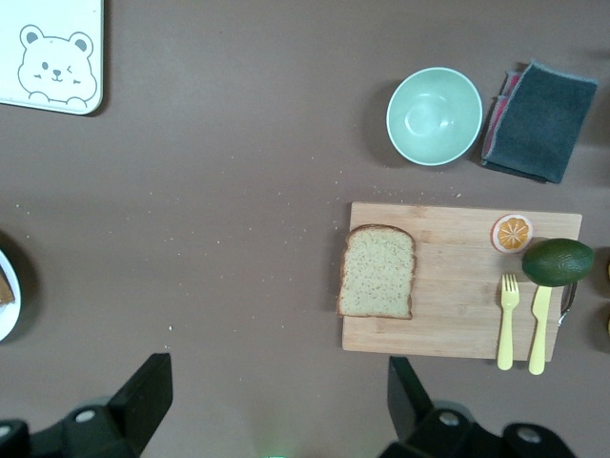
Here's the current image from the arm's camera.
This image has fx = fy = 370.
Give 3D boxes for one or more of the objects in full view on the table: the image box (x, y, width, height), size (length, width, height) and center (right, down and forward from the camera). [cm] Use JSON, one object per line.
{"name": "dark blue cloth", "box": [481, 61, 117, 122], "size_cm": [14.3, 11.1, 2.1], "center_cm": [31.6, -14.1, 49.6]}
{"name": "mint green bowl", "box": [386, 68, 96, 98], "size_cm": [11.6, 11.5, 4.9], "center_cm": [16.7, -14.7, 49.0]}

